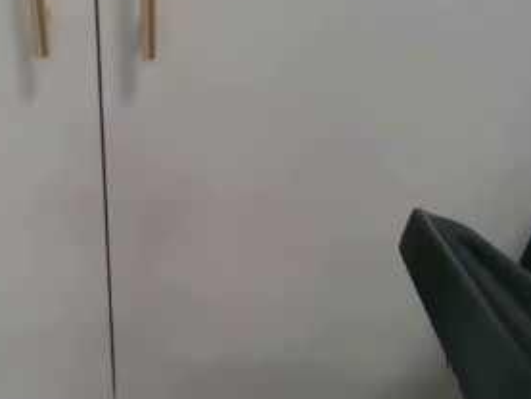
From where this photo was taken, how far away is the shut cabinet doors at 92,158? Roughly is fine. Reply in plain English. Depth: 541 millimeters.
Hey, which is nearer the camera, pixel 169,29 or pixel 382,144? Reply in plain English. Looks like pixel 169,29.
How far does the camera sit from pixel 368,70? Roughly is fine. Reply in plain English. Close to 532 millimeters.
